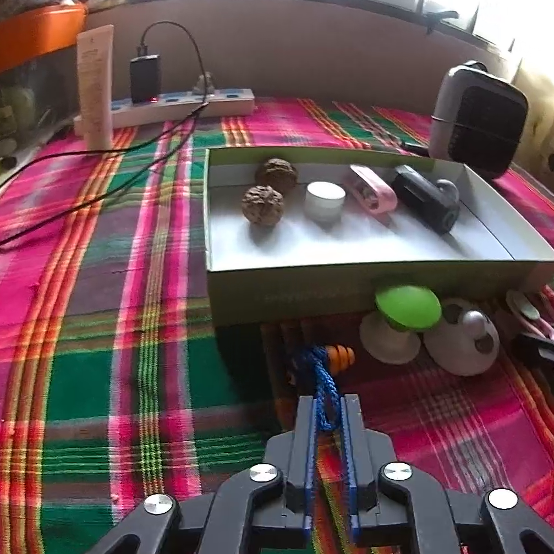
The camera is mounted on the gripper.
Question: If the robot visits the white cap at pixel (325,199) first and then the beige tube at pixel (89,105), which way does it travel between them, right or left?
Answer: Left

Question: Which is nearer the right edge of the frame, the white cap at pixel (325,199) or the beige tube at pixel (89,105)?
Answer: The white cap

